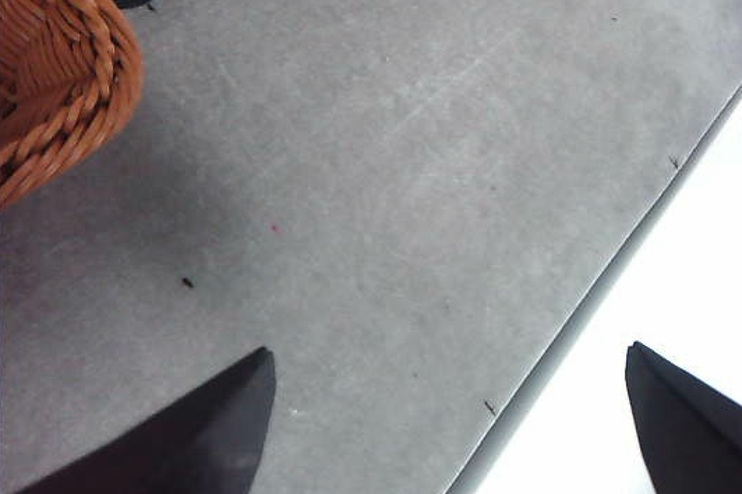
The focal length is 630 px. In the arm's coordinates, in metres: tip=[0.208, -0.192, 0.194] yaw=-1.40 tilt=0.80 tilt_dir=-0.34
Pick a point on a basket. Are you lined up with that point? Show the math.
Basket: at (69, 56)
Spot straight below the gripper: (271, 395)
Offset right in the picture ≈ -0.089 m
Offset up in the picture ≈ 0.107 m
Picture right, in the arm's axes = (cos(yaw), sin(yaw)) = (cos(-1.40), sin(-1.40)) = (0.170, -0.985)
Picture up, in the arm's axes = (-sin(yaw), cos(yaw)) = (0.985, 0.170)
Move = offset right × picture right + offset up × picture up = -0.089 × (0.170, -0.985) + 0.107 × (0.985, 0.170) = (0.090, 0.106) m
New position = tip + move = (0.208, -0.192) + (0.090, 0.106) = (0.298, -0.086) m
Distance to move = √(0.090² + 0.106²) = 0.139 m
Lined up (within 0.02 m)? 0.139 ≥ 0.02, so no
